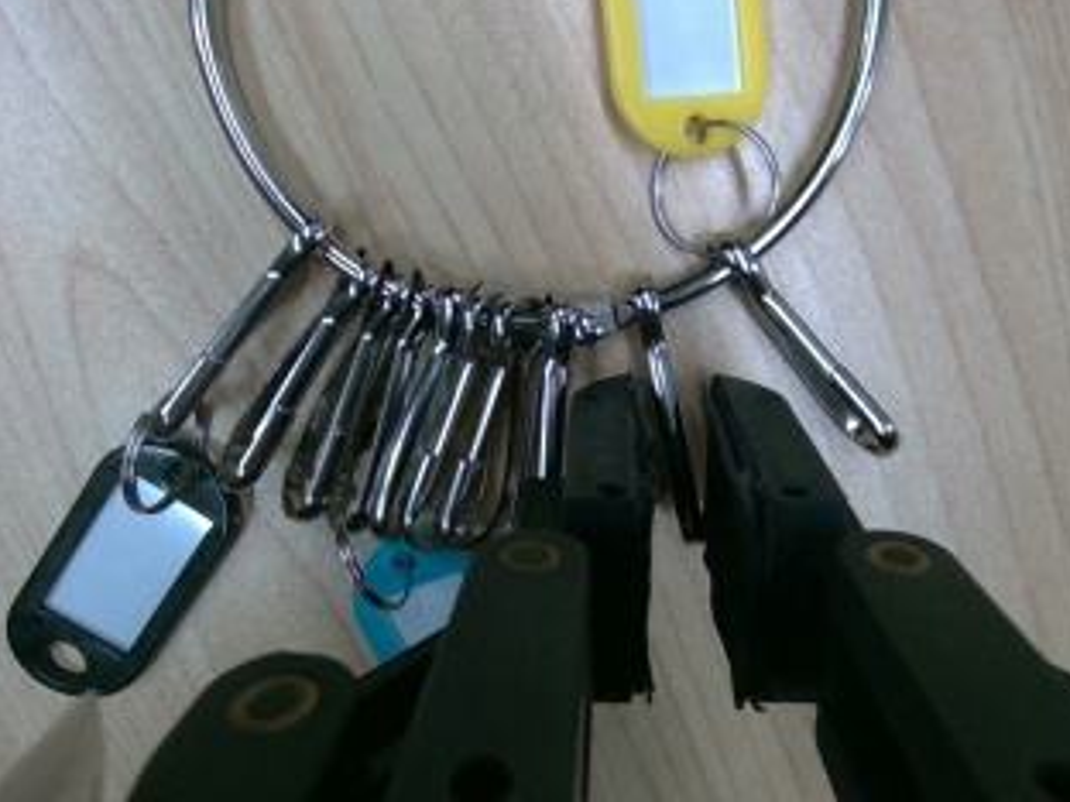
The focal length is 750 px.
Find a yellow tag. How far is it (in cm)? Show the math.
Position in the image: (684, 22)
Edges: (612, 68), (766, 68)
Size in pixels = 766 - 612 = 154 px
Physical size ≈ 2.1 cm
Depth = focal length * physical size / size in pixels = 750 * 2.1 / 154 = 10.2 cm
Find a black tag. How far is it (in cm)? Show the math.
Position in the image: (118, 577)
Edges: (60, 528), (183, 609)
Size in pixels = sqrt((183 - 60)^2 + (609 - 528)^2) = 147 px
Physical size ≈ 2.1 cm
Depth = focal length * physical size / size in pixels = 750 * 2.1 / 147 = 10.7 cm
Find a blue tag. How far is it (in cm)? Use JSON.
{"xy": [399, 570], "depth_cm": 11.5}
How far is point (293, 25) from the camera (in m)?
0.098
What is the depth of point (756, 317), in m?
0.110
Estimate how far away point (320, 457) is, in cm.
10.7
